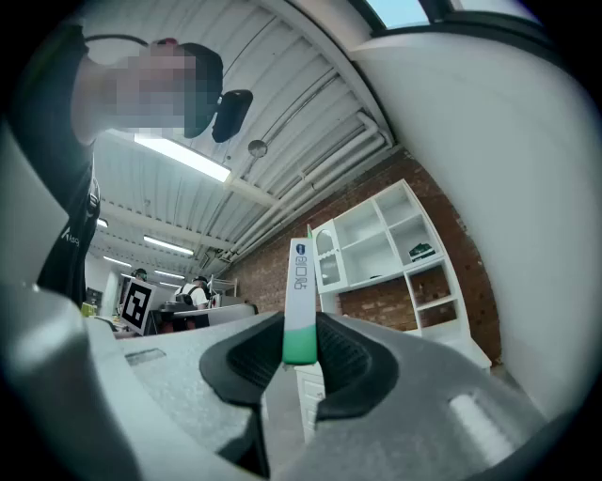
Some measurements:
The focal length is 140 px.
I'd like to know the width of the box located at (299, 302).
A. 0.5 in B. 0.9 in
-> B
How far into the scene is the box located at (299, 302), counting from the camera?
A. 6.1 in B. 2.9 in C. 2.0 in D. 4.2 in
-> D
